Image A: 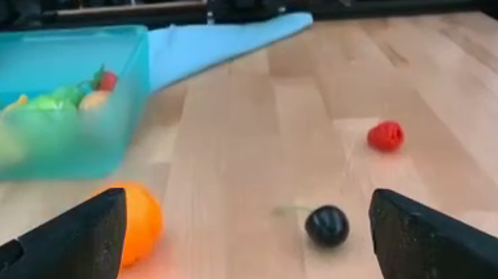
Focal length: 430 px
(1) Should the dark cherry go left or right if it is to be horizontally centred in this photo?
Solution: left
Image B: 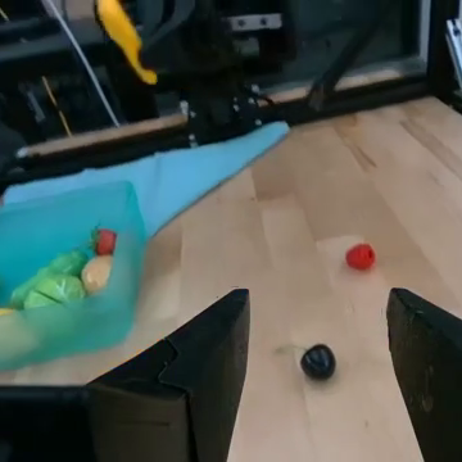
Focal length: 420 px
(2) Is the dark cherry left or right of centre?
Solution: right
